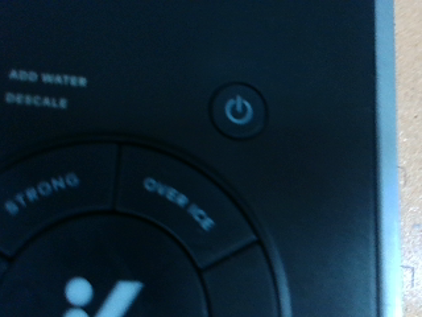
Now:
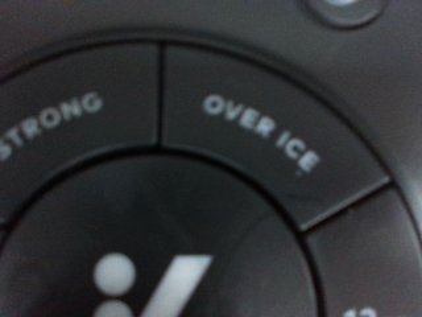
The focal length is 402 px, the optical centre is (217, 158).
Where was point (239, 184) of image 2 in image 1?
[163, 236]
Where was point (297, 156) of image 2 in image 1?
[200, 220]
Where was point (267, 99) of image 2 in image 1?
[184, 183]
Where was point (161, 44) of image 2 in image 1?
[119, 144]
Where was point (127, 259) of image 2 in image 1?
[87, 281]
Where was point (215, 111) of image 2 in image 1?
[151, 189]
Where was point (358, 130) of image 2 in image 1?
[240, 205]
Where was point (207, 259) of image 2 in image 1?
[139, 284]
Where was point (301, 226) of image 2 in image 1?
[199, 265]
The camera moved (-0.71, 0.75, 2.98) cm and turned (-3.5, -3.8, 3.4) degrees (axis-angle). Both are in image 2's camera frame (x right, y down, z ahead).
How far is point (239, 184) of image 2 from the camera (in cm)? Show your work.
Same point in image 1: (163, 236)
Lens distortion: small
Corrected for the turn = (163, 236) rotated by (3.5, 3.8, -3.4) degrees = (194, 213)
Disparity in x = 194 - 239 = -45 px
Pixels from centre = 194 - 217 = -23 px
Depth = (focal length × move right - pixels from centre × move ahead) / disparity = (402 × (-0.71) - (-23) × 2.98) / (-45) = (-285.42 - (-68.54)) / (-45) = -216.88 / (-45) = 4.8 cm
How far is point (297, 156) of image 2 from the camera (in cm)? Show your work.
Same point in image 1: (200, 220)
Lens distortion: small
Corrected for the turn = (200, 220) rotated by (3.5, 3.8, -3.4) degrees = (230, 195)
Disparity in x = 230 - 297 = -67 px
Pixels from centre = 230 - 217 = 13 px
Depth = (focal length × move right - pixels from centre × move ahead) / disparity = (402 × (-0.71) - 13 × 2.98) / (-67) = (-285.42 - 38.74) / (-67) = -324.16 / (-67) = 4.8 cm
